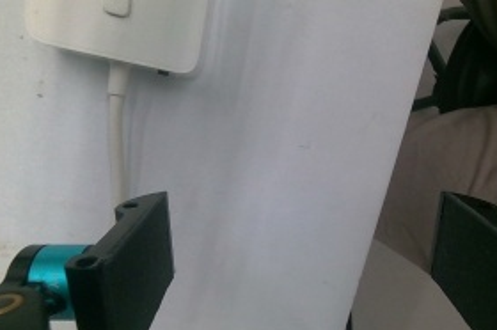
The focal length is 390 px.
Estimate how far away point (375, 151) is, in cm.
25.0
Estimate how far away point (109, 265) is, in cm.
7.4
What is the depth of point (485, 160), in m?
0.393
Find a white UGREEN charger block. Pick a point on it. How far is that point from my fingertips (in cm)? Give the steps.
Where the fingertips would meet: pixel (301, 238), depth ≈ 11.4 cm
White UGREEN charger block: pixel (144, 32), depth ≈ 19.3 cm
Ahead = object depth - fingertip depth = 19.3 - 11.4 = 7.9 cm
Right of the fingertips ≈ -7.2 cm
Down from the fingertips ≈ -9.8 cm
Total distance = √(ahead² + right² + down²) = √(7.9² + (-7.2)² + (-9.8)²) = 14.5 cm
